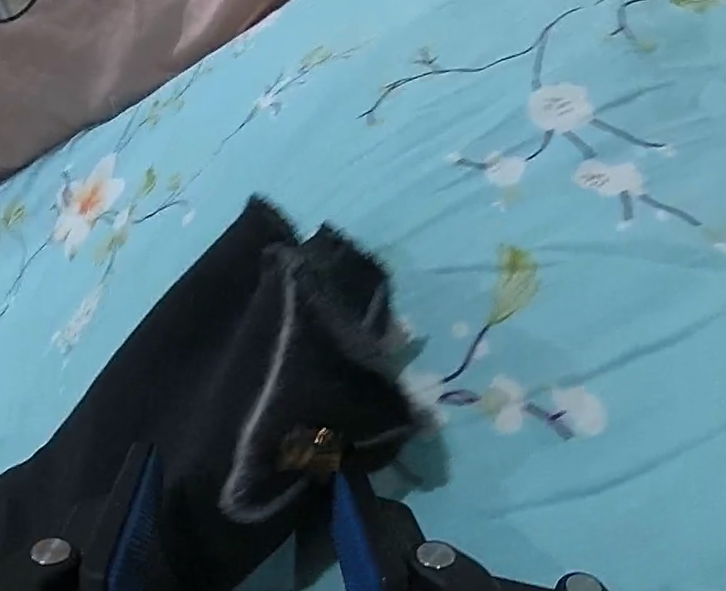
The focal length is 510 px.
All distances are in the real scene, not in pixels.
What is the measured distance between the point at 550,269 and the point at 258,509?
0.108 meters

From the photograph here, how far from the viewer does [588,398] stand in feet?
0.397

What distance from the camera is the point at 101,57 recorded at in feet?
1.447

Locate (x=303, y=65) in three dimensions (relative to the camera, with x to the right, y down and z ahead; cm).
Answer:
(-3.5, -16.3, 33.7)

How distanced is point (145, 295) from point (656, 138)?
260 millimetres

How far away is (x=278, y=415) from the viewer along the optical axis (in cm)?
10.3

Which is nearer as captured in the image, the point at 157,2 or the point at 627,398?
the point at 627,398

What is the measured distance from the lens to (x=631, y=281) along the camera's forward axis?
0.135m

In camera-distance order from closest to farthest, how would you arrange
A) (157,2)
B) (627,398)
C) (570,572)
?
(570,572) < (627,398) < (157,2)

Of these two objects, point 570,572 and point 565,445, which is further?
point 565,445

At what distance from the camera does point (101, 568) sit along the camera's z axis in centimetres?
6.3

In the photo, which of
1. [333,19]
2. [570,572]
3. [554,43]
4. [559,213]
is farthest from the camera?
[333,19]

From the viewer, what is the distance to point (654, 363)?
11.7 centimetres

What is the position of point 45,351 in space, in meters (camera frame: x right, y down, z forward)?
(-0.221, 0.038, 0.307)

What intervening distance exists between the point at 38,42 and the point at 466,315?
518 millimetres

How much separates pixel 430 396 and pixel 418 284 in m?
0.043

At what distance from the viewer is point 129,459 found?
9.7 cm

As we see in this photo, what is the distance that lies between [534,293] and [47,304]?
0.360 meters

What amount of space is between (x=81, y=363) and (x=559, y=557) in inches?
10.76

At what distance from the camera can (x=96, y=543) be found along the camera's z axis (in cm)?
6.9

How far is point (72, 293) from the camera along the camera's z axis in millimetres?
339

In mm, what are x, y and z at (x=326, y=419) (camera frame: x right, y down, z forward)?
(-7, 26, 107)
